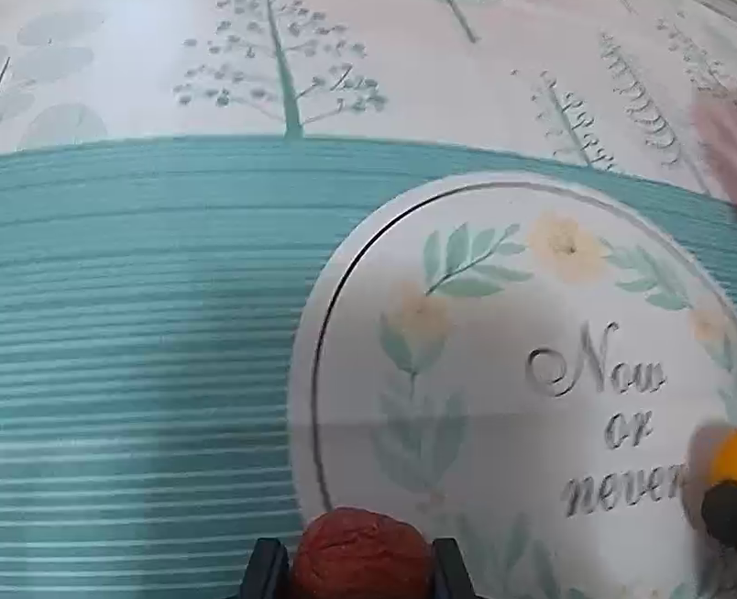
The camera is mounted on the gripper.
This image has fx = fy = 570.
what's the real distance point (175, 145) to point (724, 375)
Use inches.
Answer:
8.8
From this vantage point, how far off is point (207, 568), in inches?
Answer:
4.7
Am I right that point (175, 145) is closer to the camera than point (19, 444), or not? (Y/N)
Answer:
N
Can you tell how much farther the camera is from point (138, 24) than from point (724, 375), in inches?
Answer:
1.5
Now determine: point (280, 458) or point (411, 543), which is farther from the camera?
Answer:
point (280, 458)
